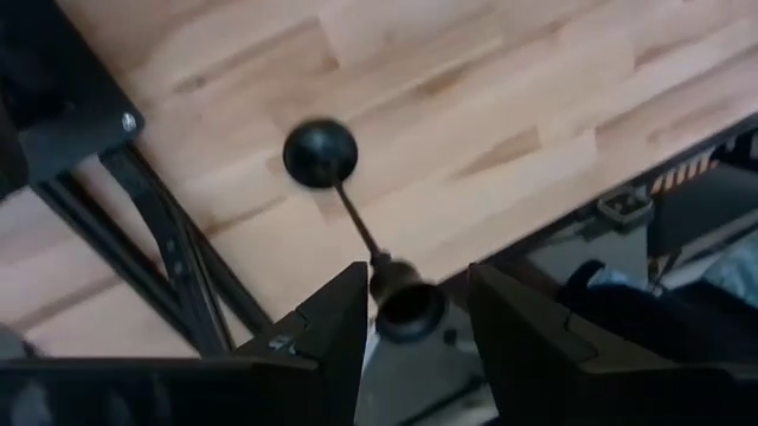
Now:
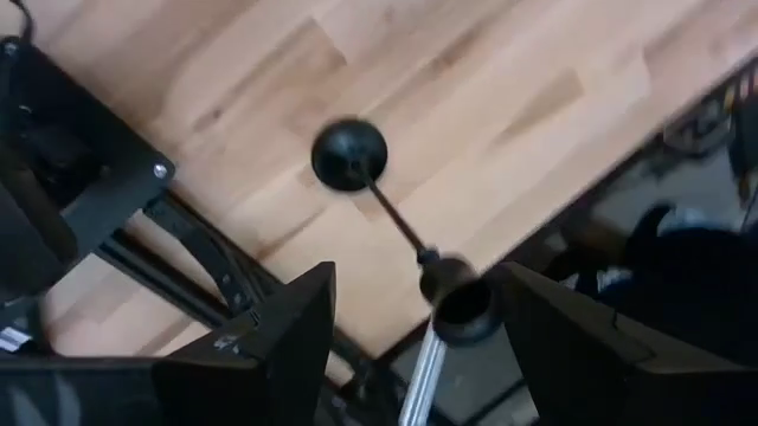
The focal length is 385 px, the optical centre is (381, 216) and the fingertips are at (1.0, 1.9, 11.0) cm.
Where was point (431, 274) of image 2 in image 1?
[381, 274]
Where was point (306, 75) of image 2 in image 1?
[298, 68]
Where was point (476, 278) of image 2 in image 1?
[422, 283]
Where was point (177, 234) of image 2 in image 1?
[129, 190]
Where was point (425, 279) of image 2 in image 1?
[375, 279]
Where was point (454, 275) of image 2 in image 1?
[401, 277]
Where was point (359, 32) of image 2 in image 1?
[358, 43]
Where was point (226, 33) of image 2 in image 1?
[230, 9]
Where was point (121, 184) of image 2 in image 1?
[82, 125]
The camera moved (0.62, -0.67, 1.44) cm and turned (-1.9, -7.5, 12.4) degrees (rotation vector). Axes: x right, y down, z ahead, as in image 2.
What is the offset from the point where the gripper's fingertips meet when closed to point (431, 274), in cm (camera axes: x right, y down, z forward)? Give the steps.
Same point in image 1: (381, 274)
Lens distortion: small
Corrected for the turn = (381, 274) rotated by (1.9, 7.5, -12.4) degrees = (442, 255)
Shift in y = 255 − 274 = -19 px
Pixels from centre = 255 − 216 = 39 px
Depth = (focal length × move down − pixels from centre × move ahead) / shift = (385 × (-0.67) − 39 × 1.44) / (-19) = (-257.95 − 56.16) / (-19) = -314.11 / (-19) = 16.5 cm
Right of the camera = (x − centre x) × depth / focal length = (431 − 381) × 16.5 / 385 = 2.1 cm
Down from the camera = (y − centre y) × depth / focal length = (274 − 216) × 16.5 / 385 = 2.5 cm
Offset = (right, down, depth) − fingertips = (2.1, 2.5, 16.5) − (1.0, 1.9, 11.0) = (1.1, 0.6, 5.5) cm
If I closed now, would that point be between the fingertips? no
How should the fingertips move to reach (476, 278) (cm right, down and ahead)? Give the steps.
Same point in image 1: (422, 283)
Lens distortion: small
Corrected for the turn = (422, 283) rotated by (1.9, 7.5, -12.4) degrees = (486, 255)
Shift in y = 255 − 278 = -23 px
Pixels from centre = 255 − 216 = 39 px
Depth = (focal length × move down − pixels from centre × move ahead) / shift = (385 × (-0.67) − 39 × 1.44) / (-23) = (-257.95 − 56.16) / (-23) = -314.11 / (-23) = 13.7 cm
Right of the camera = (x − centre x) × depth / focal length = (476 − 381) × 13.7 / 385 = 3.4 cm
Down from the camera = (y − centre y) × depth / focal length = (278 − 216) × 13.7 / 385 = 2.2 cm
Offset = (right, down, depth) − fingertips = (3.4, 2.2, 13.7) − (1.0, 1.9, 11.0) = (2.4, 0.3, 2.7) cm
If I closed now, would that point be between the fingertips? no
